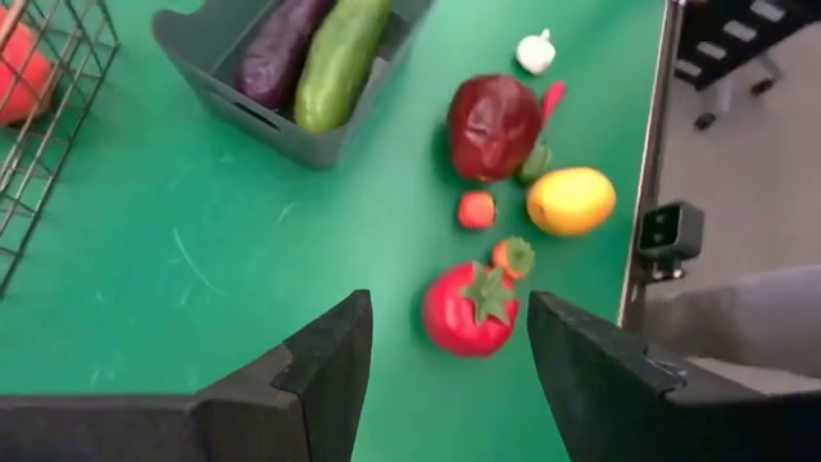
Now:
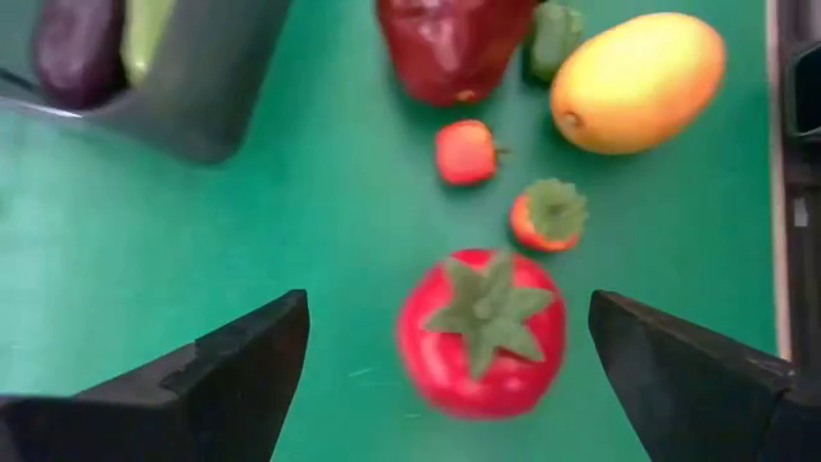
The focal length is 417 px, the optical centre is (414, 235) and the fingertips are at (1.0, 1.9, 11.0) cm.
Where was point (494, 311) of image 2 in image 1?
[490, 294]
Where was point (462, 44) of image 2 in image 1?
[497, 154]
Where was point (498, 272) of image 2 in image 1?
[495, 276]
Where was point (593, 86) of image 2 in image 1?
[553, 196]
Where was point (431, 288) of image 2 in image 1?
[459, 275]
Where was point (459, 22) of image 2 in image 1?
[500, 144]
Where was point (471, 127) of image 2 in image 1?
[486, 198]
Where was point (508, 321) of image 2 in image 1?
[495, 302]
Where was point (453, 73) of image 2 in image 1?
[488, 168]
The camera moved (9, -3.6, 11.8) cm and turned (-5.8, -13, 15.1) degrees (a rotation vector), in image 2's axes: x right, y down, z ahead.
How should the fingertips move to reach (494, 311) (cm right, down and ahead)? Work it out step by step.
Same point in image 1: (490, 294)
Lens distortion: small
Without the rotation = (490, 294) rotated by (5.8, 13, -15.1) degrees = (600, 218)
Disparity in x = 600 - 494 = 106 px
Pixels from centre = 600 - 414 = 186 px
Depth = (focal length * move right - pixels from centre * move ahead) / disparity = (417 * 9 - 186 * 11.8) / 106 = (3753 - 2194.8) / 106 = 1558.2 / 106 = 14.7 cm
Right of the camera = (x - centre x) * depth / focal length = (494 - 414) * 14.7 / 417 = 2.8 cm
Down from the camera = (y - centre y) * depth / focal length = (311 - 235) * 14.7 / 417 = 2.7 cm
Offset = (right, down, depth) - fingertips = (2.8, 2.7, 14.7) - (1.0, 1.9, 11.0) = (1.8, 0.8, 3.7) cm
Would closing now pinch that exact spot? no
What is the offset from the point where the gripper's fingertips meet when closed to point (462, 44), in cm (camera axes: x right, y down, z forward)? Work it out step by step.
Same point in image 1: (497, 154)
Lens distortion: small
Without the rotation = (497, 154) rotated by (5.8, 13, -15.1) degrees = (572, 68)
Disparity in x = 572 - 462 = 110 px
Pixels from centre = 572 - 414 = 158 px
Depth = (focal length * move right - pixels from centre * move ahead) / disparity = (417 * 9 - 158 * 11.8) / 110 = (3753 - 1864.4) / 110 = 1888.6 / 110 = 17.2 cm
Right of the camera = (x - centre x) * depth / focal length = (462 - 414) * 17.2 / 417 = 2.0 cm
Down from the camera = (y - centre y) * depth / focal length = (44 - 235) * 17.2 / 417 = -7.9 cm
Offset = (right, down, depth) - fingertips = (2.0, -7.9, 17.2) - (1.0, 1.9, 11.0) = (1.0, -9.8, 6.2) cm
Would closing now pinch that exact spot? no
